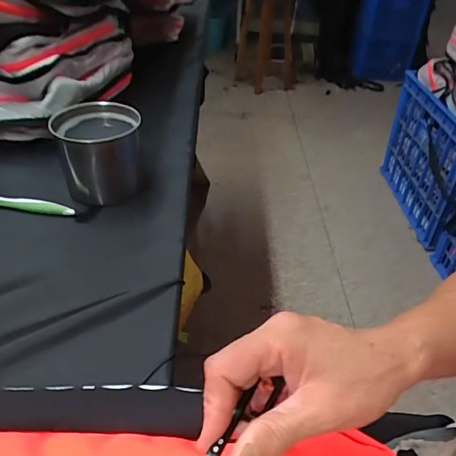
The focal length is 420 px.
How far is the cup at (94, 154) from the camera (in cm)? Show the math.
Edge pixels: (96, 102), (96, 206)
Actual size ~ 13.3 cm
Apparent size = 206 - 102 = 104 px
Depth = focal length * actual size / apparent size = 420 * 13.3 / 104 = 53.7 cm
